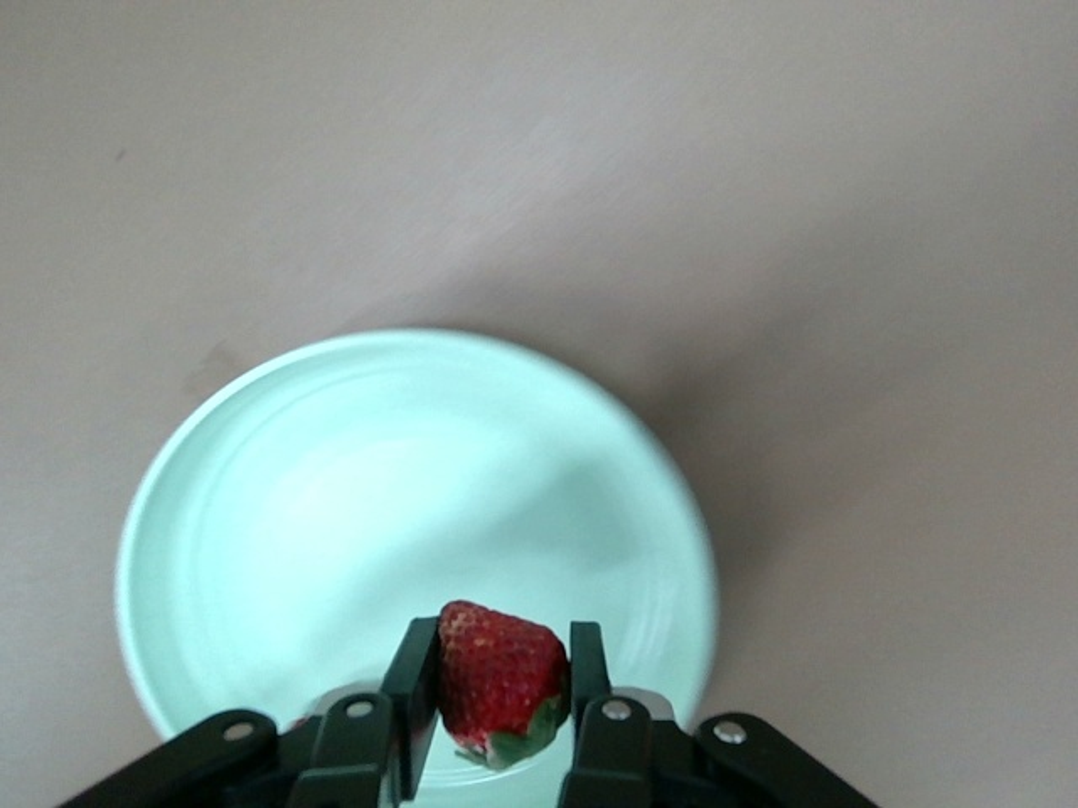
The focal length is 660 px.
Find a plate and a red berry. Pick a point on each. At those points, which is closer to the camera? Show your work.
Plate: pixel (336, 507), depth ≈ 23.0 cm
Red berry: pixel (501, 680), depth ≈ 13.8 cm
Compare the depths: 13.8 < 23.0
Closer to the camera: red berry
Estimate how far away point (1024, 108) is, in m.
0.209
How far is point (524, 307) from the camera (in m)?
0.222
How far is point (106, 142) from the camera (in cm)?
21.1
